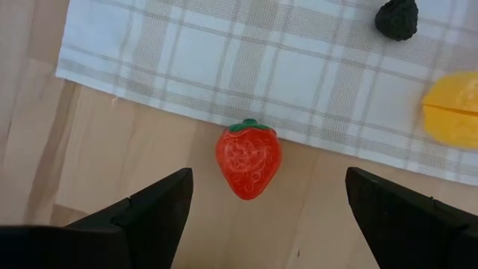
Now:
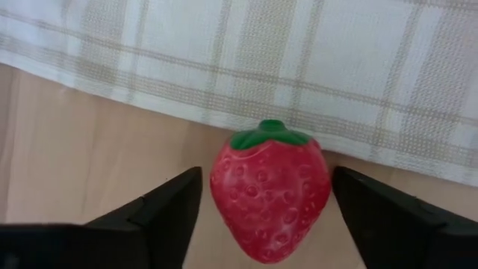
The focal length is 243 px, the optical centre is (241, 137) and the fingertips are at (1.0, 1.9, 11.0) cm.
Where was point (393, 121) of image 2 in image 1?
[317, 121]
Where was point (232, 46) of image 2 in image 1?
[227, 76]
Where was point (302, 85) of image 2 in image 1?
[267, 100]
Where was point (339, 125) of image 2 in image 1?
[288, 123]
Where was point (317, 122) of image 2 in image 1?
[275, 121]
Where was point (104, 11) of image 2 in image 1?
[148, 51]
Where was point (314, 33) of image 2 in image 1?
[273, 70]
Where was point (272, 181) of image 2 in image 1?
[251, 147]
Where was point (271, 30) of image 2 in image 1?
[250, 68]
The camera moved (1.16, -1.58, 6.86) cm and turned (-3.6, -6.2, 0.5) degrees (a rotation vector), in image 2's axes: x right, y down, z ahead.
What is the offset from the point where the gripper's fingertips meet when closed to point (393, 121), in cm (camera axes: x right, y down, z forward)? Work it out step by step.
In image 1: (317, 121)
Lens distortion: small
With the camera's turn undone = (317, 121) rotated by (3.6, 6.2, -0.5) degrees = (347, 104)
Parallax in x = 347 − 393 = -46 px
Pixels from centre = 347 − 241 = 106 px
Depth = (focal length × move right − pixels from centre × move ahead) ÷ parallax = (243 × 1.16 − 106 × 6.86) ÷ (-46) = (281.88 − 727.16) ÷ (-46) = -445.28 ÷ (-46) = 9.7 cm
Right of the camera = (x − centre x) × depth ÷ focal length = (393 − 241) × 9.7 ÷ 243 = 6.1 cm
Down from the camera = (y − centre y) × depth ÷ focal length = (121 − 137) × 9.7 ÷ 243 = -0.6 cm
Offset = (right, down, depth) − fingertips = (6.1, -0.6, 9.7) − (1.0, 1.9, 11.0) = (5.1, -2.5, -1.3) cm
Would the fingertips close on that exact spot? no
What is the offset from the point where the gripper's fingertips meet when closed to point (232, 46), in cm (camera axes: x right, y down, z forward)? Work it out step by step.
In image 1: (227, 76)
Lens distortion: small
With the camera's turn undone = (227, 76) rotated by (3.6, 6.2, -0.5) degrees = (253, 60)
Parallax in x = 253 − 232 = 21 px
Pixels from centre = 253 − 241 = 12 px
Depth = (focal length × move right − pixels from centre × move ahead) ÷ parallax = (243 × 1.16 − 12 × 6.86) ÷ 21 = (281.88 − 82.32) ÷ 21 = 199.56 ÷ 21 = 9.5 cm
Right of the camera = (x − centre x) × depth ÷ focal length = (232 − 241) × 9.5 ÷ 243 = -0.4 cm
Down from the camera = (y − centre y) × depth ÷ focal length = (46 − 137) × 9.5 ÷ 243 = -3.6 cm
Offset = (right, down, depth) − fingertips = (-0.4, -3.6, 9.5) − (1.0, 1.9, 11.0) = (-1.4, -5.5, -1.5) cm
Would the fingertips close on that exact spot? no
